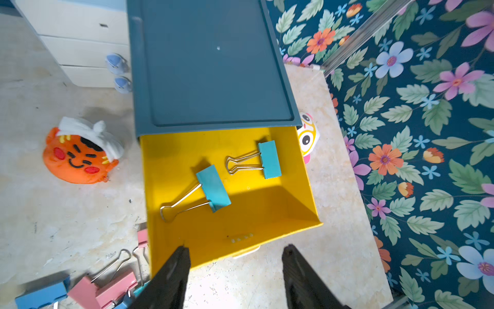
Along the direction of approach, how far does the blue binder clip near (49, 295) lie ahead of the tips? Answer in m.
0.071
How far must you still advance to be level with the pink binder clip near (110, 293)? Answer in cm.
8.6
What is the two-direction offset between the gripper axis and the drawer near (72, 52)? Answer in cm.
left: 26.9, up: 10.2
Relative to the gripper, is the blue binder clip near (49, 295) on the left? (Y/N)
Y.
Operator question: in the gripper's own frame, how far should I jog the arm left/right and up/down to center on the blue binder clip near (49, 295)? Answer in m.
left: 0.270, down: 0.188
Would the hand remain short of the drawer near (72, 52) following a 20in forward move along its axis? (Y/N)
N.
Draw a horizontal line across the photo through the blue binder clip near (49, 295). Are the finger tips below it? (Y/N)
N.
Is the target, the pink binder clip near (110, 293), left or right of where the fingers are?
left
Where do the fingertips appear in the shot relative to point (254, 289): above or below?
Above.
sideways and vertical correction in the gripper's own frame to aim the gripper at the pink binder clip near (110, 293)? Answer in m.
left: 0.200, down: 0.212
